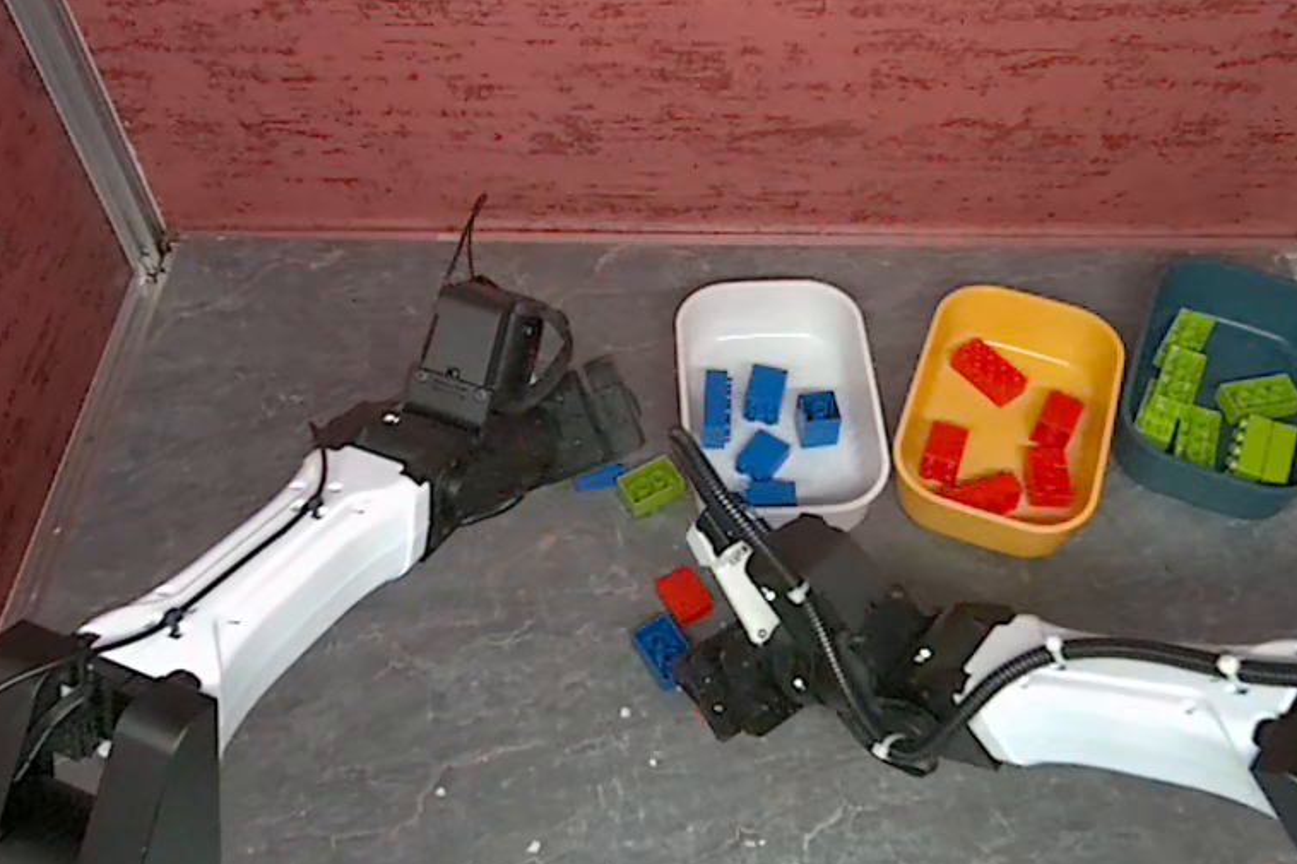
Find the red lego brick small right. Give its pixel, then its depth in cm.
(979, 361), 112.1 cm
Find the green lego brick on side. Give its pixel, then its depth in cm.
(1265, 450), 104.4 cm
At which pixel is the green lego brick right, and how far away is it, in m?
(1186, 356), 1.113 m
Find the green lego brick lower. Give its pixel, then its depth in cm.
(1179, 384), 108.1 cm
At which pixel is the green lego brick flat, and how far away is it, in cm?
(1263, 396), 109.8 cm
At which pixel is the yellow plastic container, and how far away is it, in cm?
(1008, 418), 109.7 cm
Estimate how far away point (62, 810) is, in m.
0.479
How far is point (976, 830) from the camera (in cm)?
87.8
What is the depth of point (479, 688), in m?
0.939
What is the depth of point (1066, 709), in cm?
59.4
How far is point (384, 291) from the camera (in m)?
1.204
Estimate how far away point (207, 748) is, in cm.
46.7
